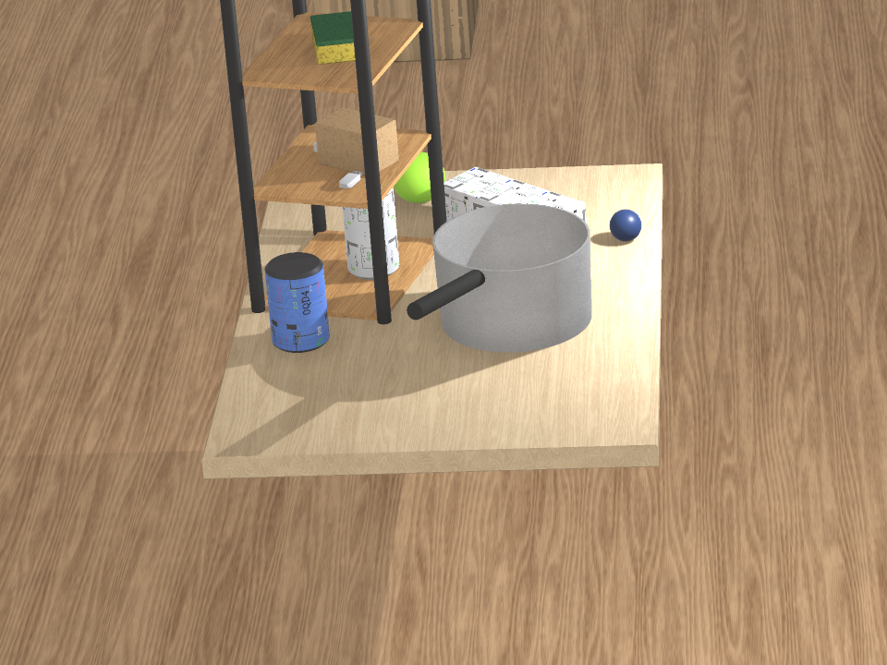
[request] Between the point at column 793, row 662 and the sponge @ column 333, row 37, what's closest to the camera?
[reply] the sponge @ column 333, row 37
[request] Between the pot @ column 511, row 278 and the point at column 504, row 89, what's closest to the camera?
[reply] the pot @ column 511, row 278
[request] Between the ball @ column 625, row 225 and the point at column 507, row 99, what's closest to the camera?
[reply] the ball @ column 625, row 225
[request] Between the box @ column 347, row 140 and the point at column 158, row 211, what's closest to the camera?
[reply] the box @ column 347, row 140
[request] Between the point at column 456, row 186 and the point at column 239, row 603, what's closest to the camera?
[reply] the point at column 456, row 186
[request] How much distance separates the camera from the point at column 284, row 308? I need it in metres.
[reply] 4.39 meters
